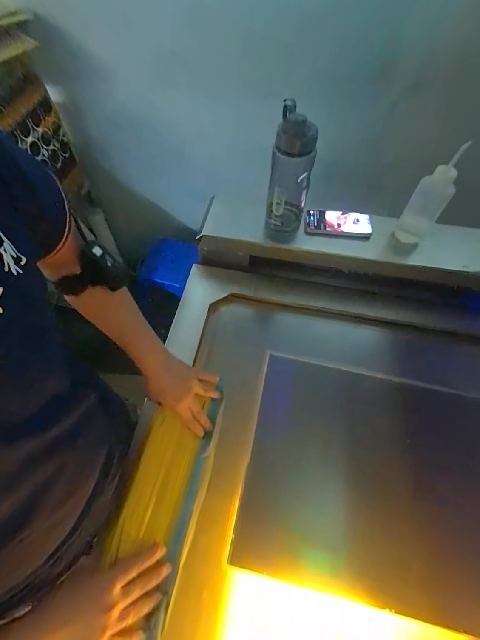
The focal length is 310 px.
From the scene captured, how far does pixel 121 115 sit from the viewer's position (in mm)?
1085

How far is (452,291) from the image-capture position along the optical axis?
2.462ft

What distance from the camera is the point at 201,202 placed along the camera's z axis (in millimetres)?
1280

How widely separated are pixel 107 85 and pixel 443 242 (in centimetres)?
113.6

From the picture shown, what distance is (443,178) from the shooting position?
25.95 inches

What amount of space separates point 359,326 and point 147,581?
0.653 m

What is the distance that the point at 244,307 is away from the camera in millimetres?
785

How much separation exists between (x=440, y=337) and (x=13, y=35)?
5.062ft

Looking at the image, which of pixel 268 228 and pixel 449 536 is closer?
pixel 449 536

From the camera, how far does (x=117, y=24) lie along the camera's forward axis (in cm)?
76.2

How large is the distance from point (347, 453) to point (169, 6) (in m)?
0.992

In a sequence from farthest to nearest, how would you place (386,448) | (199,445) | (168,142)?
1. (168,142)
2. (386,448)
3. (199,445)

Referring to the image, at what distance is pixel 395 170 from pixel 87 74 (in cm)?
105.9

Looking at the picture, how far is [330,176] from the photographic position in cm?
103.4

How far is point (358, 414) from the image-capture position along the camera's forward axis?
2.189 ft

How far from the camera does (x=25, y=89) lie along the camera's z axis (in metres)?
1.136

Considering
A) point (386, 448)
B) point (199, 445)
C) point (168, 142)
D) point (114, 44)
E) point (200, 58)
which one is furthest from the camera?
point (168, 142)

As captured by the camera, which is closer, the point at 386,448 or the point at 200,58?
the point at 386,448

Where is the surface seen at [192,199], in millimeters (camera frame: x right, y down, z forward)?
(-202, -516, 1310)

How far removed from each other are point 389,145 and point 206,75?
1.643 feet

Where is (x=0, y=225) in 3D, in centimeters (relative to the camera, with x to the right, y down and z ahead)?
(-30.0, -11.9, 38.4)

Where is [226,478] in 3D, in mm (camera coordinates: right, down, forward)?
(-25, 298, 586)

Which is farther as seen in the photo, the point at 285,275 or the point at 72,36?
the point at 72,36
